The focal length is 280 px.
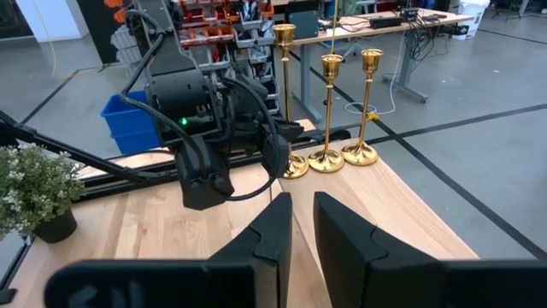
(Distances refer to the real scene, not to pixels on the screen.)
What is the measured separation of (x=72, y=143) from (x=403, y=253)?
125.19 inches

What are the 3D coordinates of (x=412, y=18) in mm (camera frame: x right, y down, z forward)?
(1255, -1255, 2504)

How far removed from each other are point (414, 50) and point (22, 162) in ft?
10.161

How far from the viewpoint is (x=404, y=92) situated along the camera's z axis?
3.127 metres

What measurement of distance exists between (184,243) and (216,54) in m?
2.017

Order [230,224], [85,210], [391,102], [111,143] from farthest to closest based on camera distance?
[391,102], [111,143], [85,210], [230,224]

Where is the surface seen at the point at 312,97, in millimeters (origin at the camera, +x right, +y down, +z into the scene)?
(438, -674, 3205)

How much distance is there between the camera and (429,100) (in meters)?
2.923

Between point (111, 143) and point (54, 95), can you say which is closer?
point (111, 143)

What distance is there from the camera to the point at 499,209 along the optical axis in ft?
5.518

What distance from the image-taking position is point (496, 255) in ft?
4.689

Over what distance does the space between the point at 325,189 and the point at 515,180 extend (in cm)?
210.9

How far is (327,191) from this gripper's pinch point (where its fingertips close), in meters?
0.361

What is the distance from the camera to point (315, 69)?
3917 millimetres

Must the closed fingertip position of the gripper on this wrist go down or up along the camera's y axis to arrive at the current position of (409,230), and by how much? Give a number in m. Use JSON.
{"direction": "down", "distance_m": 0.085}

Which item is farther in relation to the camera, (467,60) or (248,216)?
(467,60)

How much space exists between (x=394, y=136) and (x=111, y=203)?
2.284 metres

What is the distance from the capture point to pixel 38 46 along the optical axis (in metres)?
5.152

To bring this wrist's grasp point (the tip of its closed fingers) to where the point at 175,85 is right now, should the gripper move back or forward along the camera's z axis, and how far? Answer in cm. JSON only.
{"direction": "forward", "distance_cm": 21.4}

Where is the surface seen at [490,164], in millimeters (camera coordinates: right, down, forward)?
(1591, 60, 2027)

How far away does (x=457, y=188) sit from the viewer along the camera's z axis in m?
1.849

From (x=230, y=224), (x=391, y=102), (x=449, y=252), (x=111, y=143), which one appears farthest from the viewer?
(x=391, y=102)

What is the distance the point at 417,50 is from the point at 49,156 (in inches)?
122.92

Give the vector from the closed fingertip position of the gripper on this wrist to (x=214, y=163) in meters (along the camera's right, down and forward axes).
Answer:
(-0.082, -0.010, 0.219)

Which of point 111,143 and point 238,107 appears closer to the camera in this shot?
point 238,107

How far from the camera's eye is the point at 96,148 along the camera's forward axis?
97.87 inches

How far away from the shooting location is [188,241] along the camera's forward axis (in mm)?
580
